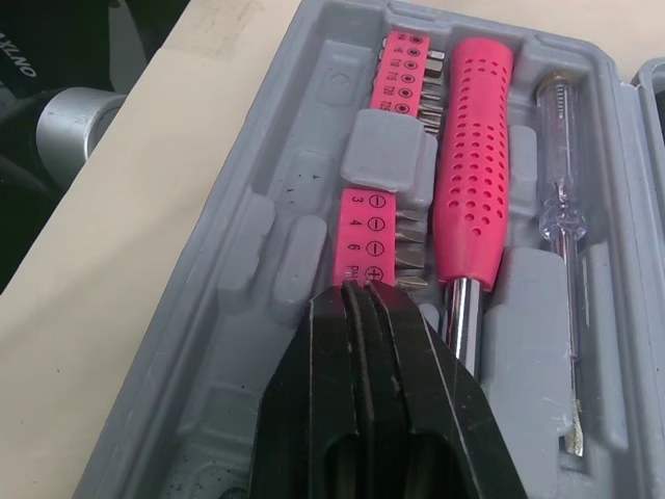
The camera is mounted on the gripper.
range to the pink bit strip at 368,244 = 11cm.
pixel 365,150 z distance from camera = 12cm.
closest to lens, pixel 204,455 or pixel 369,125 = Pixel 204,455.
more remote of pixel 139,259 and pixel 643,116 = Pixel 643,116.
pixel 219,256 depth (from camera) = 11cm.
